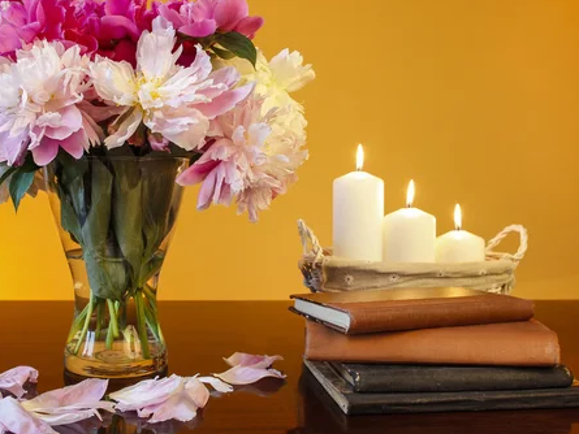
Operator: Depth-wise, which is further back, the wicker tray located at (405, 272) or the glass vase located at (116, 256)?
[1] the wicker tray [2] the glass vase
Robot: [1]
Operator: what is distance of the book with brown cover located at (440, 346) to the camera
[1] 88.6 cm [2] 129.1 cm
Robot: [2]
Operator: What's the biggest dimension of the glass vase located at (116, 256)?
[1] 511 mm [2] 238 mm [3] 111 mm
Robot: [2]
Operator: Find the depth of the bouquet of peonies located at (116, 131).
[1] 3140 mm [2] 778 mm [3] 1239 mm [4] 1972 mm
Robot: [3]
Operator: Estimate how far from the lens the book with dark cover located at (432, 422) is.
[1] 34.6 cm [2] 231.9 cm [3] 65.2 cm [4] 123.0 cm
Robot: [4]
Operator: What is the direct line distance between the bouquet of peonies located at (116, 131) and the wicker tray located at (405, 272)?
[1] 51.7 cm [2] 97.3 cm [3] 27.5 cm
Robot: [1]
